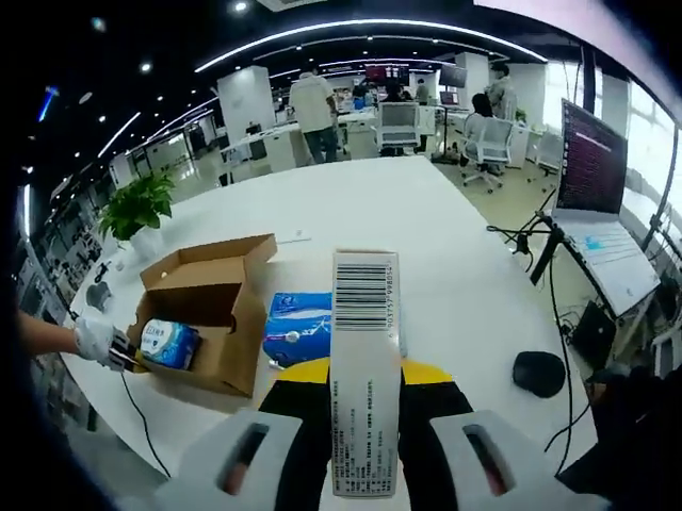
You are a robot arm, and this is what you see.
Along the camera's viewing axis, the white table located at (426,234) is 0.492 m out.
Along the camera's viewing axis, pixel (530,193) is 2.238 m out.
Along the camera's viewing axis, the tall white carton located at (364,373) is 0.082 m out.
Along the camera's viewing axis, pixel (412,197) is 0.637 m out.
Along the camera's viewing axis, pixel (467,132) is 2.112 m out.
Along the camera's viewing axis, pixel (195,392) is 0.251 m out.
